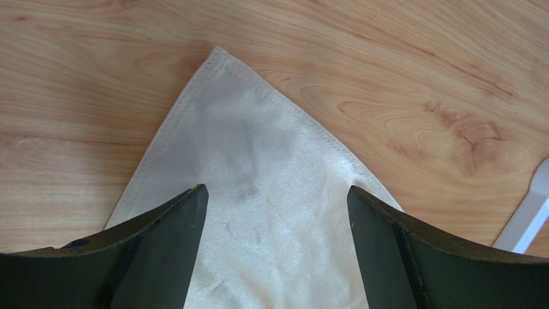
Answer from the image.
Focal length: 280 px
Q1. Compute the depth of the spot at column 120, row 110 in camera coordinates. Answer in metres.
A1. 0.13 m.

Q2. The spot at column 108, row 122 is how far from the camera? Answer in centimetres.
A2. 13 cm.

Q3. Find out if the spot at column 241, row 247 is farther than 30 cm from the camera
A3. No.

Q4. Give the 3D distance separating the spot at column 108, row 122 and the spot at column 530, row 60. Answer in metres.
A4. 0.36 m.

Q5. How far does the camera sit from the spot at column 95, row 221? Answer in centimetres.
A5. 14 cm.

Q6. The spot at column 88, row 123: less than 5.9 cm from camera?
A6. No.

